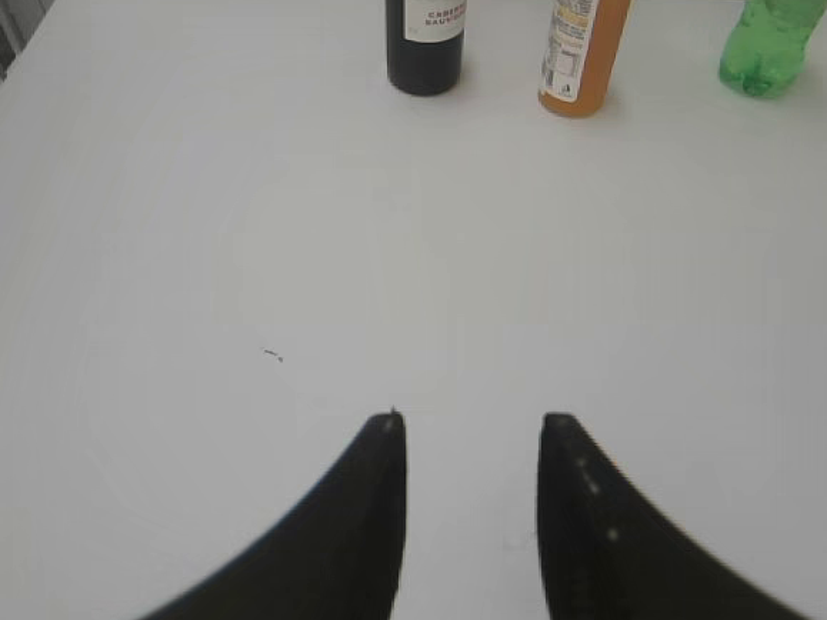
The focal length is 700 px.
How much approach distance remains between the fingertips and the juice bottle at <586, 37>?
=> 405 millimetres.
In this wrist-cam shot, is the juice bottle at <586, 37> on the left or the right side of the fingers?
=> Right.
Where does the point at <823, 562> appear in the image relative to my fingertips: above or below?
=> Below.
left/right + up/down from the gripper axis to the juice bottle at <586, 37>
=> Right 80 millimetres, then up 60 millimetres.
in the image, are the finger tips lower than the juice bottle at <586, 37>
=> Yes.
